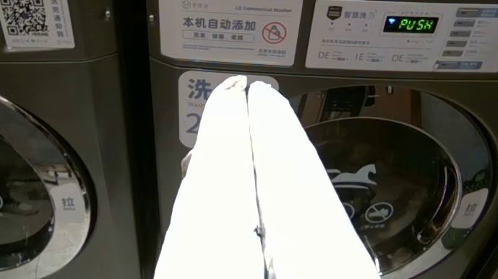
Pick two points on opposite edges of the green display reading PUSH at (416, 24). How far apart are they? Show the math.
Actual size ~ 7.2 cm
Endpoints: (385, 23), (437, 25)
Apparent size = sqrt((437 - 385)**2 + (25 - 23)**2) = 52 px
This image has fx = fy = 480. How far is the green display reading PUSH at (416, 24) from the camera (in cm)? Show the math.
Distance = focal length * actual size / apparent size = 480 * 7.2 / 52 = 66.5 cm
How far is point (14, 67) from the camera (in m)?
0.735
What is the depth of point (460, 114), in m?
0.750
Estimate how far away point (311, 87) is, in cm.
72.4
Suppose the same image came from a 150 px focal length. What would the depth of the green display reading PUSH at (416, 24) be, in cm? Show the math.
Distance = focal length * actual size / apparent size = 150 * 7.2 / 52 = 20.8 cm
